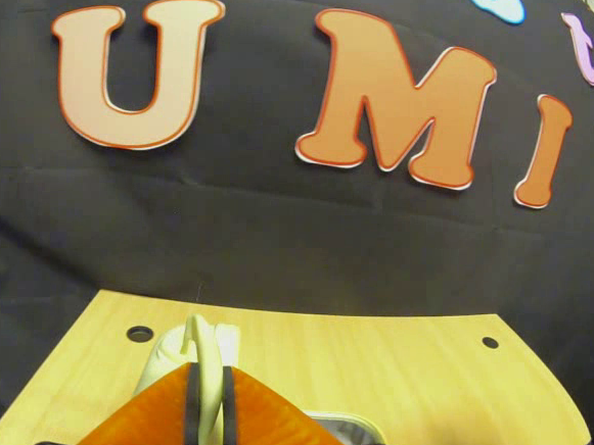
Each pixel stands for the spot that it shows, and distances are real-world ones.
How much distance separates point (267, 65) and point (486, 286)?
854 millimetres

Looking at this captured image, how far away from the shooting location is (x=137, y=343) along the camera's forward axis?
534 millimetres

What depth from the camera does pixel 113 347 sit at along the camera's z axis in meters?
0.504

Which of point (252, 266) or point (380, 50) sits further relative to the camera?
point (252, 266)

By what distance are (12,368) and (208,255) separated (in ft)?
2.085

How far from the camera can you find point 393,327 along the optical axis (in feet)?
2.587

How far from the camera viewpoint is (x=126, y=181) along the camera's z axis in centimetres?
53.6

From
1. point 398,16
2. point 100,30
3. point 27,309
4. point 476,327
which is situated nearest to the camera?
point 100,30

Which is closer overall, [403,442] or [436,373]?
[403,442]

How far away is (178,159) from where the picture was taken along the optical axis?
0.535m

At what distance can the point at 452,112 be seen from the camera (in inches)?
22.19

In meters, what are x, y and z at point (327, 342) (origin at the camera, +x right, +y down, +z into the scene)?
(0.082, 0.306, 0.695)

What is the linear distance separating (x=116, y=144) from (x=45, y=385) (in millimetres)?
510

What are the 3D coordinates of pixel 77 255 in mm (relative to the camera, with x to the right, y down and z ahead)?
(-482, 86, 597)

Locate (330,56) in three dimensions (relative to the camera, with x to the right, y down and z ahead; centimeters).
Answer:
(7.5, -31.5, 48.6)

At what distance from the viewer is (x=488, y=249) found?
75.1cm

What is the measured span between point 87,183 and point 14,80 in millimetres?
295

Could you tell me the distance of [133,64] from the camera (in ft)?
1.425

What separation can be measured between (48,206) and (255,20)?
0.578 m

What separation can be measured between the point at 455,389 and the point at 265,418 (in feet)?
2.325

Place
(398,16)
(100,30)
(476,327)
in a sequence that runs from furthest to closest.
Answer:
(476,327) → (398,16) → (100,30)

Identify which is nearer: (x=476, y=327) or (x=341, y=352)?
(x=341, y=352)

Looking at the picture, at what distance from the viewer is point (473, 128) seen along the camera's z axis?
1.921 ft
